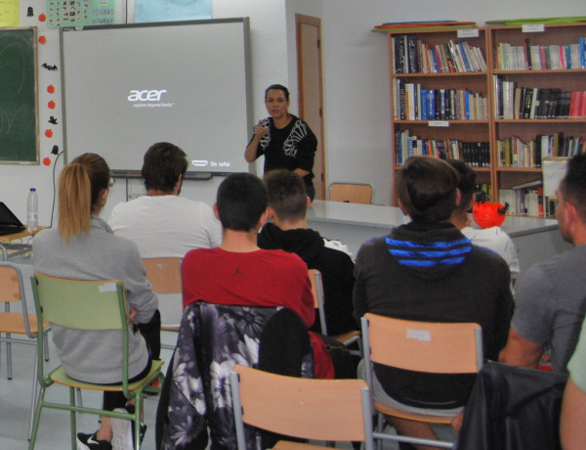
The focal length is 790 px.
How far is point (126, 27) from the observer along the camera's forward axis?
21.5ft

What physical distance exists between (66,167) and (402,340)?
127 cm

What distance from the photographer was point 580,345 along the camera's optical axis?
1.21 metres

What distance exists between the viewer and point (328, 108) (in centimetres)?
718

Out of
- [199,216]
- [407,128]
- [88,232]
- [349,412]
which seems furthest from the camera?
[407,128]

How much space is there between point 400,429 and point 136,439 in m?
0.93

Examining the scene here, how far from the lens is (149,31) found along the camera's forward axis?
6465 mm

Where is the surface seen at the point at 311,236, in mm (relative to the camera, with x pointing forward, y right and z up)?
(2912, 67, -42)

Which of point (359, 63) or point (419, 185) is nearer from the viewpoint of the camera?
point (419, 185)

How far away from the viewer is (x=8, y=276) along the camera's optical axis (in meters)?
3.29

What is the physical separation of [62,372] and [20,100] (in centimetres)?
485

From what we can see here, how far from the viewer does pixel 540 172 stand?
20.9ft

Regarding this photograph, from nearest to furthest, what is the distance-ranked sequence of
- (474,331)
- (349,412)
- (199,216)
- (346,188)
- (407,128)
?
(349,412) < (474,331) < (199,216) < (346,188) < (407,128)

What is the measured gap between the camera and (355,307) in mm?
2527

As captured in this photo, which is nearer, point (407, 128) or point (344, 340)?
point (344, 340)

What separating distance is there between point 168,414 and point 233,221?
571 mm

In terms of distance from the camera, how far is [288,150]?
209 inches

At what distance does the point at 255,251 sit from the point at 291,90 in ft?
13.7

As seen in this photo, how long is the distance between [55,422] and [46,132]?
4.19 metres

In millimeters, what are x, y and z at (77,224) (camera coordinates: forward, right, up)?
(2619, -718, 2)

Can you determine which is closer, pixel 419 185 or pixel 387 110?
pixel 419 185

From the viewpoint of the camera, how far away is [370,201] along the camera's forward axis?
5590 mm

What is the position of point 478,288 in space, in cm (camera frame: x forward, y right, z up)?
(229, 54, -18)
